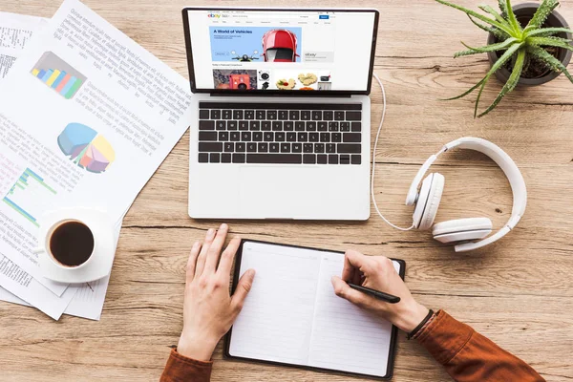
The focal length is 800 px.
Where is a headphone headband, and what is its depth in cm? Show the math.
Location: (502, 164)
Opposite edges: (437, 152), (522, 213)
Apparent span = sqrt((522 - 437)^2 + (213 - 152)^2) = 105 px
Actual span: about 17.2 cm
Depth = focal length * actual span / apparent span = 800 * 17.2 / 105 = 131.0 cm
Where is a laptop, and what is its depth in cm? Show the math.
Location: (280, 112)
Opposite edges: (280, 9), (280, 219)
Apparent span = 219 - 9 = 210 px
Actual span: about 34.9 cm
Depth = focal length * actual span / apparent span = 800 * 34.9 / 210 = 133.0 cm
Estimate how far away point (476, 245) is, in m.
1.31
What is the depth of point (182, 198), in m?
1.35
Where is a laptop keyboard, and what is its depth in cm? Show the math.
Location: (281, 133)
Opposite edges: (199, 133), (361, 135)
Apparent span = sqrt((361 - 199)^2 + (135 - 133)^2) = 162 px
Actual span: about 27.1 cm
Depth = focal length * actual span / apparent span = 800 * 27.1 / 162 = 133.8 cm
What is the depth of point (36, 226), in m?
1.35
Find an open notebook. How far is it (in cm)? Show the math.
Location: (306, 313)
Opposite edges: (235, 273), (392, 363)
Apparent span = sqrt((392 - 235)^2 + (363 - 273)^2) = 181 px
Actual span: about 29.9 cm
Depth = focal length * actual span / apparent span = 800 * 29.9 / 181 = 132.2 cm
